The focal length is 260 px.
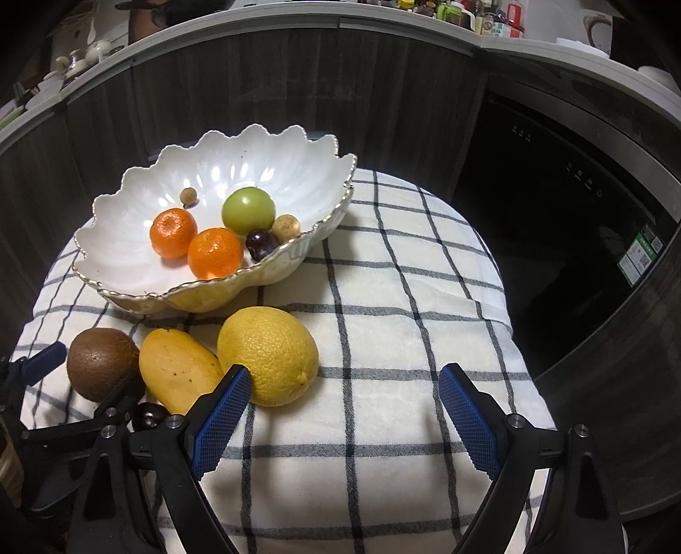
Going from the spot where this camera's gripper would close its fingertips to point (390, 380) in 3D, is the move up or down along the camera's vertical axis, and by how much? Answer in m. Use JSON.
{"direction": "down", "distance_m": 0.022}

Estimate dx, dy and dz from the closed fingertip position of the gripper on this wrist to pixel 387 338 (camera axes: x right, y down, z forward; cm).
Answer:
(3.0, -0.4, 5.7)

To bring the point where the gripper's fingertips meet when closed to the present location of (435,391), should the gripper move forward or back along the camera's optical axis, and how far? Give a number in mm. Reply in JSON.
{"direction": "forward", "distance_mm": 32}

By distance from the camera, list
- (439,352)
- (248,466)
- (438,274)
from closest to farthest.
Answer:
(248,466) → (439,352) → (438,274)

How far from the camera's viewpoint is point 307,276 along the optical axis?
0.219 metres

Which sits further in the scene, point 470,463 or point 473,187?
point 473,187

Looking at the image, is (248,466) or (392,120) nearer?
(248,466)

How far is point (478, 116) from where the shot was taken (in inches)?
21.03

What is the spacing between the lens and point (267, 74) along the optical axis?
1.557ft

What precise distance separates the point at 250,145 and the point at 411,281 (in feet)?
0.886

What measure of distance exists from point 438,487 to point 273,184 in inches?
13.14

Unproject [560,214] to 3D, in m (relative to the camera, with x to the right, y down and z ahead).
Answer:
(0.391, -0.143, 0.339)

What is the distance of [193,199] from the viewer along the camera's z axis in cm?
26.0

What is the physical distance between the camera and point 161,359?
125 mm

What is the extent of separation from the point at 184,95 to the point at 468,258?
2.597 ft

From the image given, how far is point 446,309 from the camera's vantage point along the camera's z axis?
8.15 inches

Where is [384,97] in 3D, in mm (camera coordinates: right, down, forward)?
(105, -514, 547)

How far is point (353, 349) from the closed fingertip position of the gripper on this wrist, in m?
0.051

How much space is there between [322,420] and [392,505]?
2.73 inches

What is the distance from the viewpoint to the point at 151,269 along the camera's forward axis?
20.1cm

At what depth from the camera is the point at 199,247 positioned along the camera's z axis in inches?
6.87

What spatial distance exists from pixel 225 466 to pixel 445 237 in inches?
11.37

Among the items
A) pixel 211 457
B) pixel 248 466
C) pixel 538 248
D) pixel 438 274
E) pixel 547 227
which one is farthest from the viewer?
pixel 538 248

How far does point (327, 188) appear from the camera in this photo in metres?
0.238

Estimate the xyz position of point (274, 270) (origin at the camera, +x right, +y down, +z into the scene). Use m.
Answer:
(-0.042, -0.013, 0.154)

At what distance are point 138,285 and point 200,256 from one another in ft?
0.260

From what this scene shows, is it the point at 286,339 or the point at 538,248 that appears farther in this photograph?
the point at 538,248
